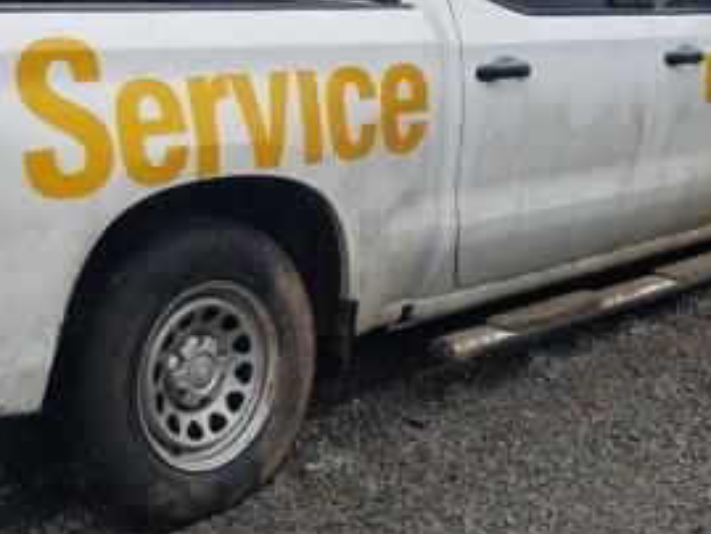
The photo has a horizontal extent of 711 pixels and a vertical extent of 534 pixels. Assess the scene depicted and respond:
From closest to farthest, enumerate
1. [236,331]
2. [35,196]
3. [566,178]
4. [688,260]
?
1. [35,196]
2. [236,331]
3. [566,178]
4. [688,260]

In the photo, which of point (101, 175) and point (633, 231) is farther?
point (633, 231)

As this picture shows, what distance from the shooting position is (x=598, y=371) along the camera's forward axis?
4.60 meters

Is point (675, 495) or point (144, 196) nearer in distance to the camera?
point (144, 196)

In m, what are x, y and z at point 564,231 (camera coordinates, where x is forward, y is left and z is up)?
(4.36, -0.71, 0.13)

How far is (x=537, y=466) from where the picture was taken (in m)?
3.87

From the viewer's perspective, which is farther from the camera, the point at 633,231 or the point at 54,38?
the point at 633,231

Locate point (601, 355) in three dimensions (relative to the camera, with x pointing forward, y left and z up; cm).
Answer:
(476, -89, -32)

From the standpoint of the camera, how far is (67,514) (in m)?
3.55

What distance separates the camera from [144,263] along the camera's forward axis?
124 inches

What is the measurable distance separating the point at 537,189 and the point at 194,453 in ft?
4.84

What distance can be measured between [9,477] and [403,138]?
1.53 m

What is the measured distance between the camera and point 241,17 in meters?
3.31

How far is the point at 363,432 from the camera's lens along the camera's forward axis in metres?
4.11

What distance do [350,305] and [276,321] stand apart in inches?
12.2

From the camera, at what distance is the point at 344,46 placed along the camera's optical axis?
351 centimetres

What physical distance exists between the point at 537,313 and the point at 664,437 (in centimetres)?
58

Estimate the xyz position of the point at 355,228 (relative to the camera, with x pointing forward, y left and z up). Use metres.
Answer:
(3.66, 0.00, 0.11)

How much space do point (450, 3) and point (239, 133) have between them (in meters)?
0.95

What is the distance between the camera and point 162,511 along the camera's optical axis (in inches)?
132

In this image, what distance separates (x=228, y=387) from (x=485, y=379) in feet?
4.28

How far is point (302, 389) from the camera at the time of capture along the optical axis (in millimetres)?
3651

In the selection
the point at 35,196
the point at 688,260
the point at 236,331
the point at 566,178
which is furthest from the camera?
the point at 688,260
